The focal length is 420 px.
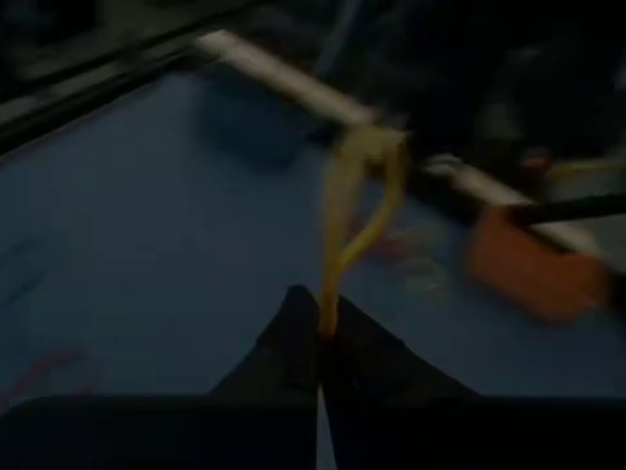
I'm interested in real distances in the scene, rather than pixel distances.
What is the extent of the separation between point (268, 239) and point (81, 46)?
7.210 feet

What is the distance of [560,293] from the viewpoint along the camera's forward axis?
492mm

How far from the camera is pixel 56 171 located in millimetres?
395

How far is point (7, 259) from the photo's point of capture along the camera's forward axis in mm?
315

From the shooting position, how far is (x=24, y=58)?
1.81 m

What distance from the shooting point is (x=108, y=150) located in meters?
0.44

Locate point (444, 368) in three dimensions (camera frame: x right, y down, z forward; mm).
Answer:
(127, 131, 421)

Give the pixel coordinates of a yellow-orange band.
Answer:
(352, 210)

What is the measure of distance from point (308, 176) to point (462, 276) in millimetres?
231

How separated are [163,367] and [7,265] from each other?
0.15 metres

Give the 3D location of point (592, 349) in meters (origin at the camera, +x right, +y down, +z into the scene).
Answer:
(0.345, 0.142, 0.543)

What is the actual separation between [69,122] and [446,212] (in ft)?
1.66

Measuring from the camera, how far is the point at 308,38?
3040 millimetres

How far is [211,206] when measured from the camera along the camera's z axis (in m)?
0.45

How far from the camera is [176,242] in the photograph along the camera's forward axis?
0.39m

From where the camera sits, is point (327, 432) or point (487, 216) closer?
point (327, 432)

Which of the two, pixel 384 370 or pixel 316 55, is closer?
pixel 384 370

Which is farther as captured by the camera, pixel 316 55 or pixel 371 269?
pixel 316 55
